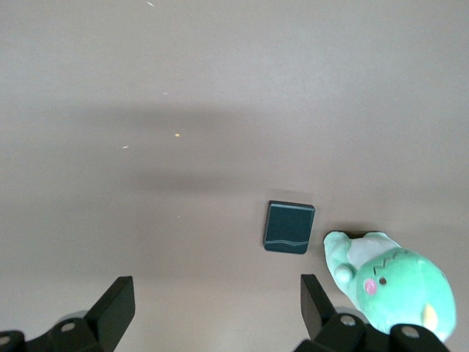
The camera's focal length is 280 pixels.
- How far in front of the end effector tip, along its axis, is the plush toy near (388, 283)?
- The axial distance from the jaws to the plush toy near (388, 283) is 144 mm.
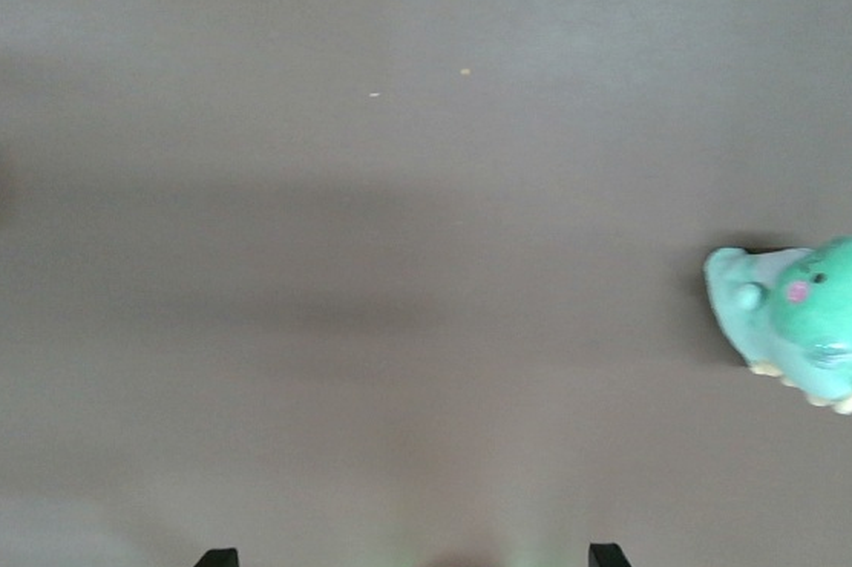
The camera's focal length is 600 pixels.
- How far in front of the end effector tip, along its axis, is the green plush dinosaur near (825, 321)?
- The axial distance from the jaws to the green plush dinosaur near (825, 321) is 264 mm.
